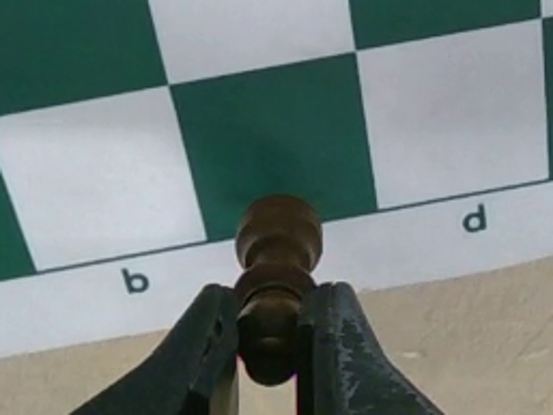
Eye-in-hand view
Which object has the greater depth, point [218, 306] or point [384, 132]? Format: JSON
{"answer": "point [384, 132]"}

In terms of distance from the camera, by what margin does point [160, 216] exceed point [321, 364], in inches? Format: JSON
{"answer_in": 3.4}

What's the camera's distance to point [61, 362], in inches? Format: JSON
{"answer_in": 8.5}

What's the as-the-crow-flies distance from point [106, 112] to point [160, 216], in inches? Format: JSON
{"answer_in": 1.0}

